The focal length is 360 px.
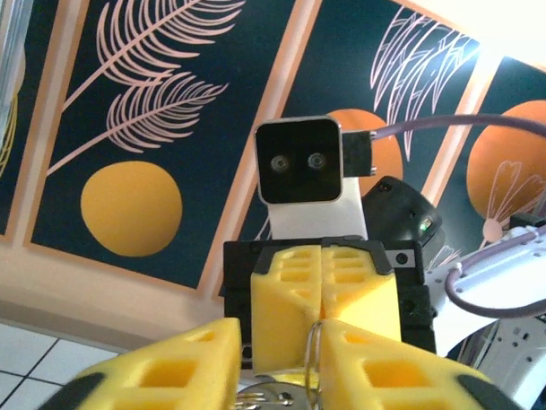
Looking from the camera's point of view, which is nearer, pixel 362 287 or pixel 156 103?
pixel 362 287

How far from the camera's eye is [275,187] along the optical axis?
0.598 feet

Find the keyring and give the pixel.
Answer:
[314, 363]

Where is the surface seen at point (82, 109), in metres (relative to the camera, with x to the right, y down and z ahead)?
(-0.322, -0.160, 0.595)

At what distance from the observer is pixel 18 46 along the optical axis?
56.0 centimetres

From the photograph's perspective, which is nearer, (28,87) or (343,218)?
(343,218)

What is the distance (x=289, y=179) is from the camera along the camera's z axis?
0.18 meters

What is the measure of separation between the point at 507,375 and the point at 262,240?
0.38 m

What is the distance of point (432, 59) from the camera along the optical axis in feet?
2.09

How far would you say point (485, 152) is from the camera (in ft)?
2.25

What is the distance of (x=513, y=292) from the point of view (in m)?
0.32

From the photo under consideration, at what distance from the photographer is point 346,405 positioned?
6.3 centimetres

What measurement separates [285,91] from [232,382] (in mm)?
593

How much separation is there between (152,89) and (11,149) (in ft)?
0.85

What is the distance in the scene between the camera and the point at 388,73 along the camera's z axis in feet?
2.08

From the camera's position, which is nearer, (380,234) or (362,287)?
(362,287)

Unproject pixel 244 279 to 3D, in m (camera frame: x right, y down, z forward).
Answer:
(-0.014, 0.037, 0.177)

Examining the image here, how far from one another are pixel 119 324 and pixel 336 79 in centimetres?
61.0
